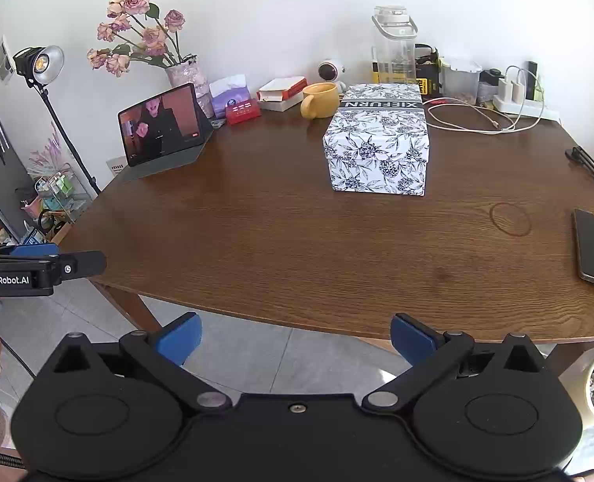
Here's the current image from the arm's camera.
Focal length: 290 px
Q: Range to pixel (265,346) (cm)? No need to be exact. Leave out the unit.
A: 104
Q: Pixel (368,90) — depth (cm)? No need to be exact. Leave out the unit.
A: 52
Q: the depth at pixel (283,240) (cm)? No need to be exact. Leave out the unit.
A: 42
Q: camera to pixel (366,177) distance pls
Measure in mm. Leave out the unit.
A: 431
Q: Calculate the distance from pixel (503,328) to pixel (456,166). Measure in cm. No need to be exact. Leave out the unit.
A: 31
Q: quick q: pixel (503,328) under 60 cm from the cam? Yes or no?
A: yes
